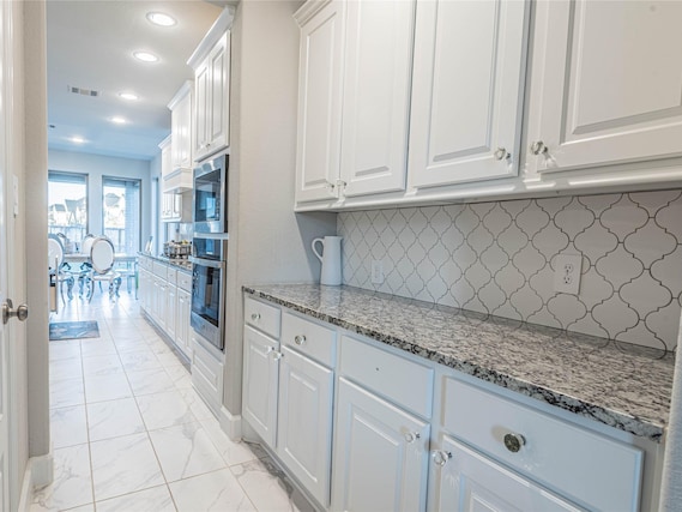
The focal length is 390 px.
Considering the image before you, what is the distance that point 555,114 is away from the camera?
1.09 meters

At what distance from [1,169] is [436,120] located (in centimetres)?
136

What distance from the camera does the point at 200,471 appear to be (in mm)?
1898

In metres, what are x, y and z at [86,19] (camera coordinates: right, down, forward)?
(-1.75, -1.63, 2.64)

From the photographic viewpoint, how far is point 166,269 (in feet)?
12.7

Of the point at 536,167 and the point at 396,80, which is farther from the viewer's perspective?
the point at 396,80

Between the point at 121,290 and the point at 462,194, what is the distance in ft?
24.4

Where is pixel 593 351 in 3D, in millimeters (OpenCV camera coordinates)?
(677, 257, 1079)

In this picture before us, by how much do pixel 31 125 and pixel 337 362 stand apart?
1618mm

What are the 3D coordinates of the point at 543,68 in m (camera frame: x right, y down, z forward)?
(0.56, -0.52, 1.11)

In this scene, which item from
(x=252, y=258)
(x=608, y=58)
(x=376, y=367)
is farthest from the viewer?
(x=252, y=258)

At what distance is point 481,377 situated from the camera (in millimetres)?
905

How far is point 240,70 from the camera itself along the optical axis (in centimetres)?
211

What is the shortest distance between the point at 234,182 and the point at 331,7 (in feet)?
3.31

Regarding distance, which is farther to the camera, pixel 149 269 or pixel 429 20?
pixel 149 269

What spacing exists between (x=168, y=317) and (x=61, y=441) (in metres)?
1.78

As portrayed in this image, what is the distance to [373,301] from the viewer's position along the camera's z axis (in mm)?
1778

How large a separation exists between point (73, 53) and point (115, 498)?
3.32 metres

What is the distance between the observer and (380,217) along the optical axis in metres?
2.09

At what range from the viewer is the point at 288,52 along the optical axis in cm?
220

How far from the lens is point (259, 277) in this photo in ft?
7.23

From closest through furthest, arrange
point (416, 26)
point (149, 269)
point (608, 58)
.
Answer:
point (608, 58) < point (416, 26) < point (149, 269)

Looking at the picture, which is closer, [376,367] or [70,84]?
[376,367]
